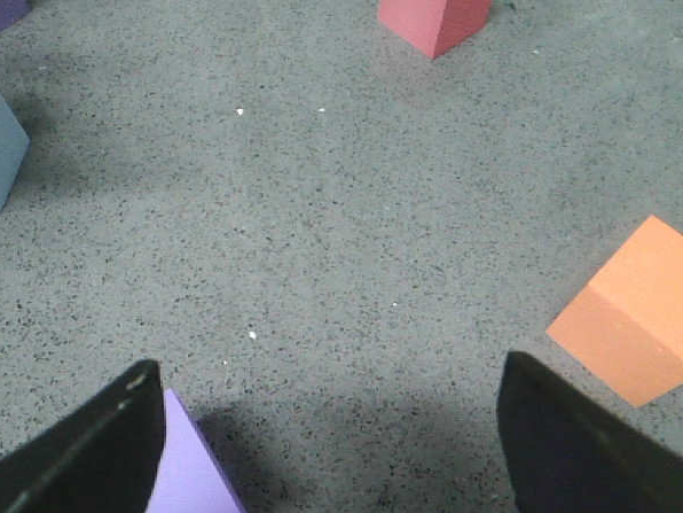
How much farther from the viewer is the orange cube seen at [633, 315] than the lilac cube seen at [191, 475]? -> 42 mm.
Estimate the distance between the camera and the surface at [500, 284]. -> 341 mm.
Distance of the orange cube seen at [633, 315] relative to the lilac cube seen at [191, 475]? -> 207 mm.
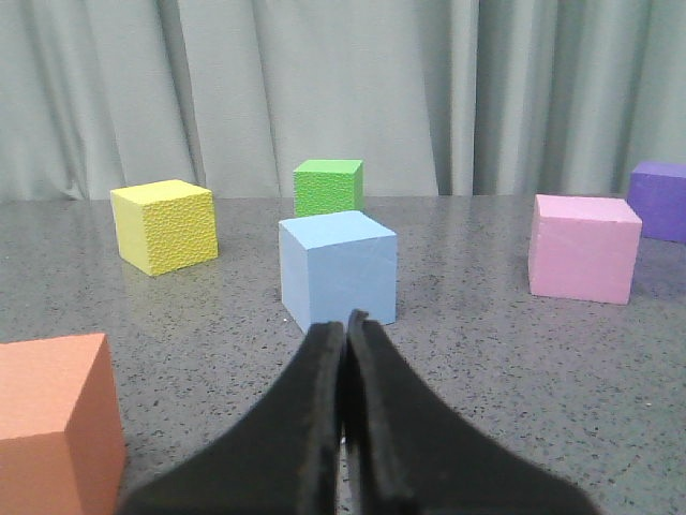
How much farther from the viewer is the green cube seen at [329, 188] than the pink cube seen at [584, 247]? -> 149 mm.
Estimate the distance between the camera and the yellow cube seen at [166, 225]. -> 416 mm.
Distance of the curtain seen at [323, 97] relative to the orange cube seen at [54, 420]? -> 503 mm.
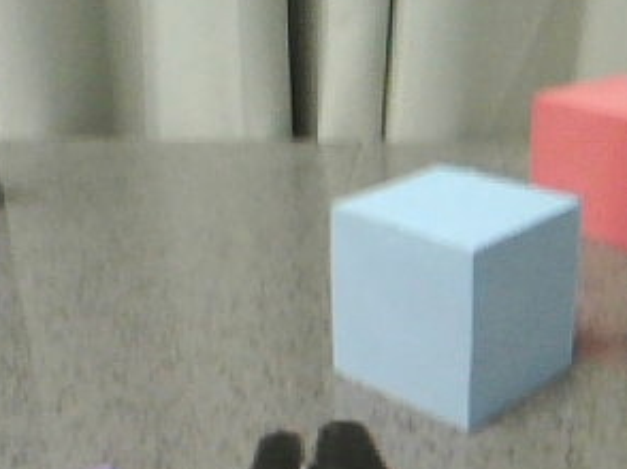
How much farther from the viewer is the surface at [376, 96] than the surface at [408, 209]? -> 295 mm.
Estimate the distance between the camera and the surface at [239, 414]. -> 345 mm.
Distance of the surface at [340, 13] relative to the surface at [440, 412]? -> 340 mm.
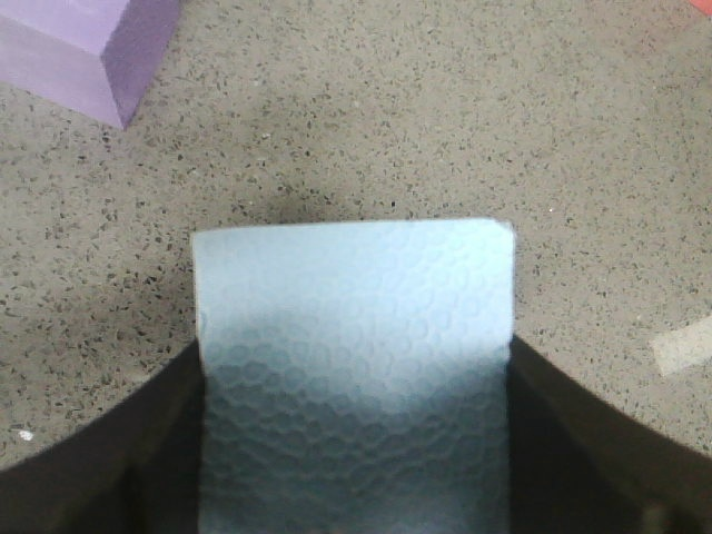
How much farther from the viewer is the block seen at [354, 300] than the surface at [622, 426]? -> 21 mm.
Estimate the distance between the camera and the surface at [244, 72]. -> 248 mm.
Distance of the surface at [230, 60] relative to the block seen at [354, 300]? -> 184 mm.
